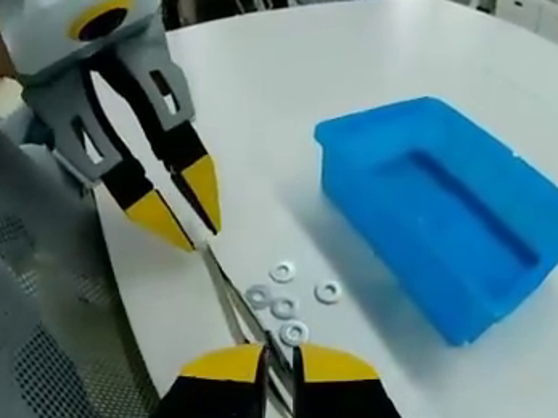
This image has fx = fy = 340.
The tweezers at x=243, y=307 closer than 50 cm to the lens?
yes
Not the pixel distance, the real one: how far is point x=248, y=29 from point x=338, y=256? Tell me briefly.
My estimate is 52.4 cm.
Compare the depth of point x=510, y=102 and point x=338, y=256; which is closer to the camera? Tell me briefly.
It's point x=338, y=256.
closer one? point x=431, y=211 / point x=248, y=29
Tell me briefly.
Point x=431, y=211, by the look of it.
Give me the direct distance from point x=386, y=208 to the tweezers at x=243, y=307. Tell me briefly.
approx 9.8 cm
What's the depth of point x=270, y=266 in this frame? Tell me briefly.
That's 21.0 cm.
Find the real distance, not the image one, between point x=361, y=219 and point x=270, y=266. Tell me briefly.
About 6.4 cm apart.
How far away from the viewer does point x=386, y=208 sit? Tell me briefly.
Close to 18.0 cm.
